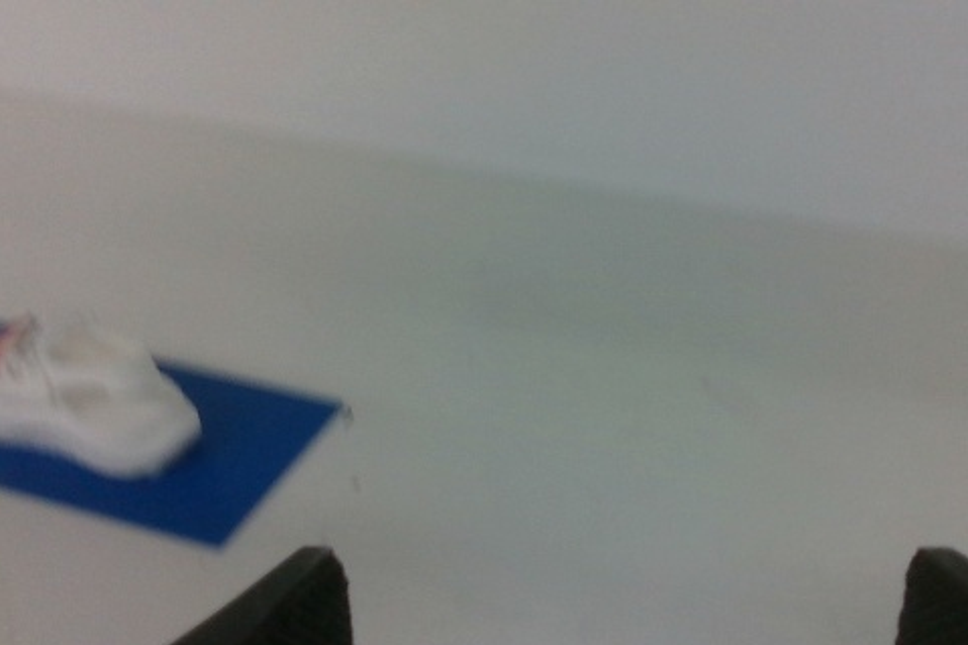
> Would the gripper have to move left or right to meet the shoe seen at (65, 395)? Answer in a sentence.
The side of the gripper that the shoe seen at (65, 395) is on is the left.
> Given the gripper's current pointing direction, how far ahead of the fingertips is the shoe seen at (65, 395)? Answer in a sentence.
The forward offset of the shoe seen at (65, 395) from the gripper's fingertips along the approach axis is 26.4 centimetres.
